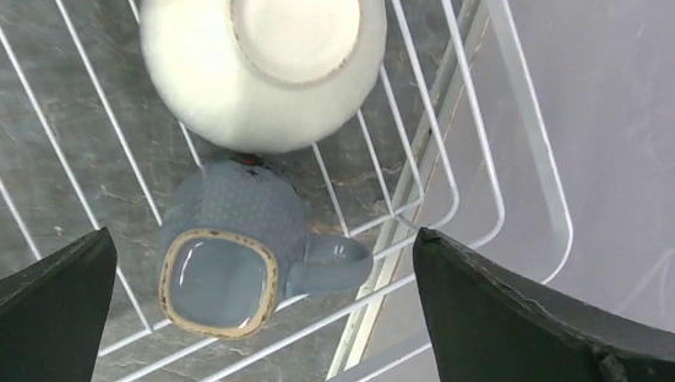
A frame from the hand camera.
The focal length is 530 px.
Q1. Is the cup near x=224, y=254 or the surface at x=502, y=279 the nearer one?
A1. surface at x=502, y=279

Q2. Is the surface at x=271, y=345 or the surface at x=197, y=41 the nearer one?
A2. surface at x=197, y=41

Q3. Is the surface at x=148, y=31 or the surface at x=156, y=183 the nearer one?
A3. surface at x=148, y=31

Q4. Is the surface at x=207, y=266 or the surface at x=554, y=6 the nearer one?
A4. surface at x=207, y=266

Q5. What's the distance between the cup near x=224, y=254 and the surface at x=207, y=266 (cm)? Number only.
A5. 0.8

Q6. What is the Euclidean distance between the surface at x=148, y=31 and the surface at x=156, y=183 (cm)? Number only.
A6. 10.0

